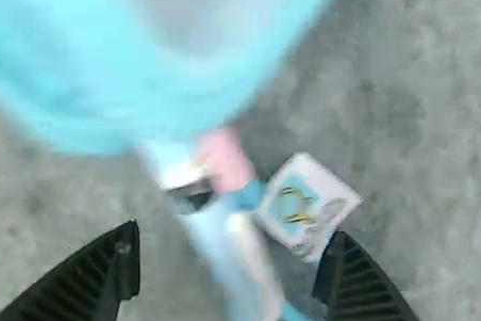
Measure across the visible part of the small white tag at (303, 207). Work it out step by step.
Actual span ≈ 3.0 cm
Edges: (279, 240), (330, 172)
Apparent span = sqrt((330 - 279)^2 + (240 - 172)^2) = 85 px
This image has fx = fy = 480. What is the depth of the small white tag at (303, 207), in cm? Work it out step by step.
Distance = focal length * actual span / apparent span = 480 * 3.0 / 85 = 16.9 cm
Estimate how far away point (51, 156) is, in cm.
15.4
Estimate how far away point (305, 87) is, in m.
0.168
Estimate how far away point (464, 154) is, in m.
0.184
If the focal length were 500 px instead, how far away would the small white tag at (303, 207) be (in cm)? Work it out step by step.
Distance = focal length * actual span / apparent span = 500 * 3.0 / 85 = 17.6 cm
